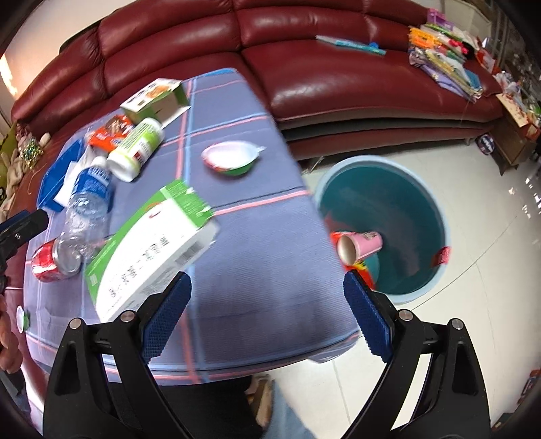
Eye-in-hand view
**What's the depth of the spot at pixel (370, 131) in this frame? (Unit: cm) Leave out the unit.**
64.2

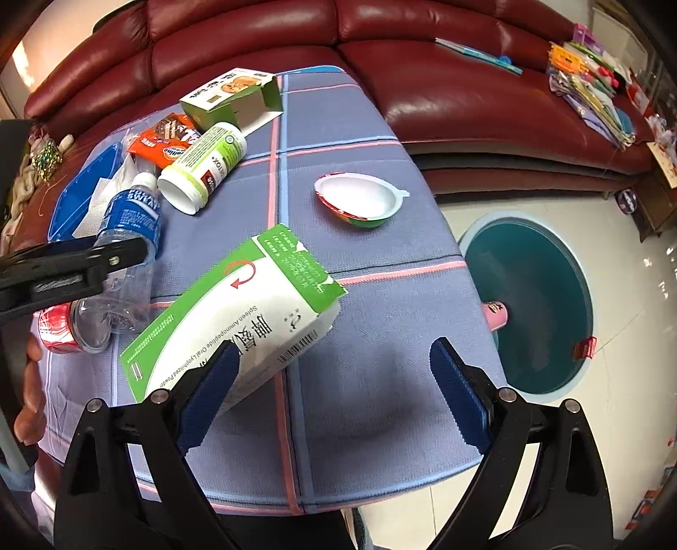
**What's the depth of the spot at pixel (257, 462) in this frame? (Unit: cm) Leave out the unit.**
13.4

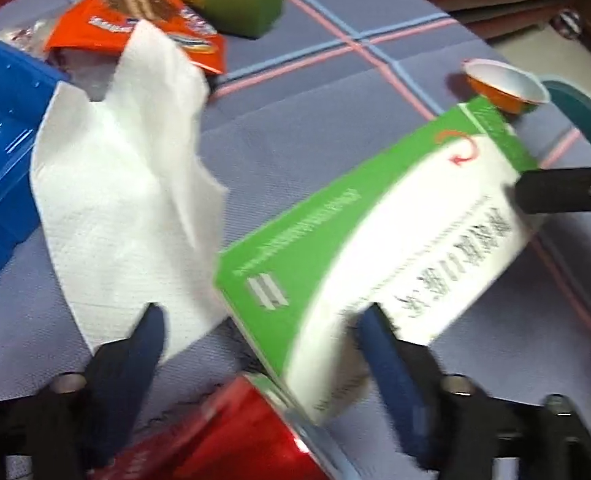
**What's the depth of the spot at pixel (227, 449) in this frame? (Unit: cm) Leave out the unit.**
9.0

